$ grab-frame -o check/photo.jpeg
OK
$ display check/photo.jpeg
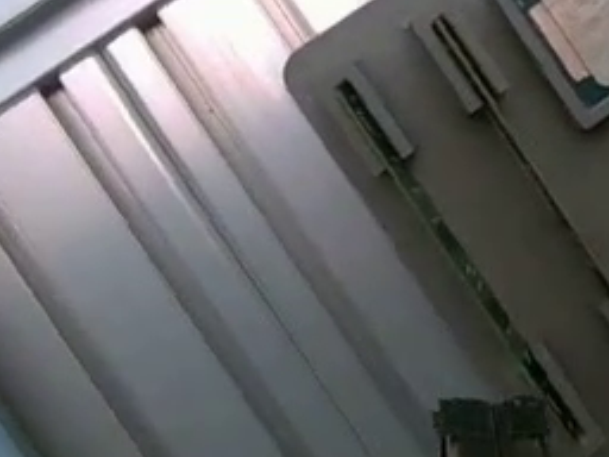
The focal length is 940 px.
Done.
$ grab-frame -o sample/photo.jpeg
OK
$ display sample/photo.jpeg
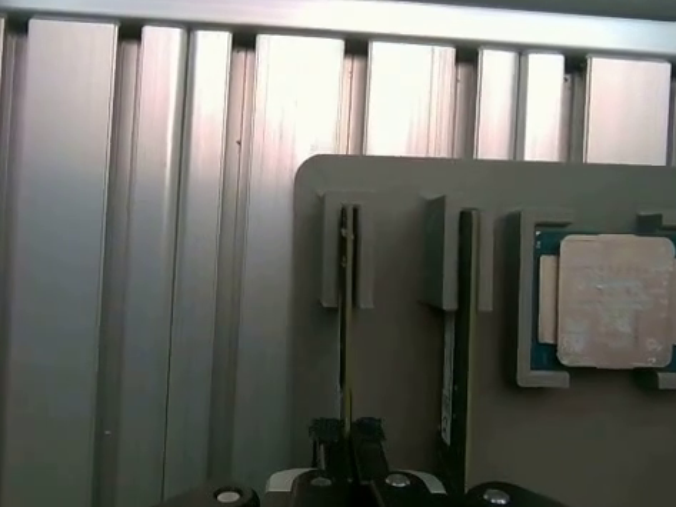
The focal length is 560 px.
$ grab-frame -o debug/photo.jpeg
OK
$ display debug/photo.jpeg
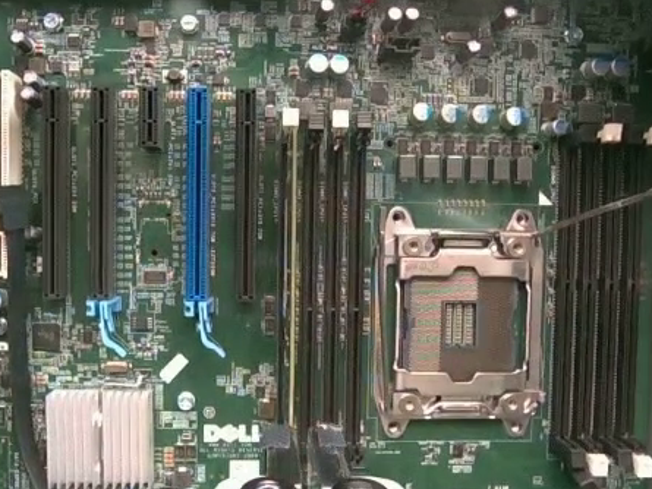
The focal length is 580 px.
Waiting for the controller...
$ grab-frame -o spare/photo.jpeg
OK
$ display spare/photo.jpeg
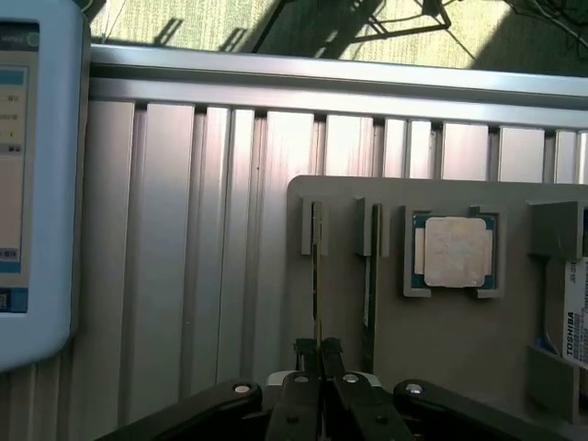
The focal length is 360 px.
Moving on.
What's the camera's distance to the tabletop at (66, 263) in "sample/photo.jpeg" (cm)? 19.2 centimetres
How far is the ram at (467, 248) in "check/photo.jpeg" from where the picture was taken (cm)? 31.3 centimetres
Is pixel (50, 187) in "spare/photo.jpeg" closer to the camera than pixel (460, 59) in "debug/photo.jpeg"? yes
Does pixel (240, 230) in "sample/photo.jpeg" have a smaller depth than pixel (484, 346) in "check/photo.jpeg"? yes
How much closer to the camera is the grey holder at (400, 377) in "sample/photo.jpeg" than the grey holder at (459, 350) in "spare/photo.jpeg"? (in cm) 4.0 centimetres
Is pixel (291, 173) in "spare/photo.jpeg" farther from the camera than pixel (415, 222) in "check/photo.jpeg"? no
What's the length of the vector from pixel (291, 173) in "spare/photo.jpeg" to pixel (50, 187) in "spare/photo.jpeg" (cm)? 14.2 centimetres
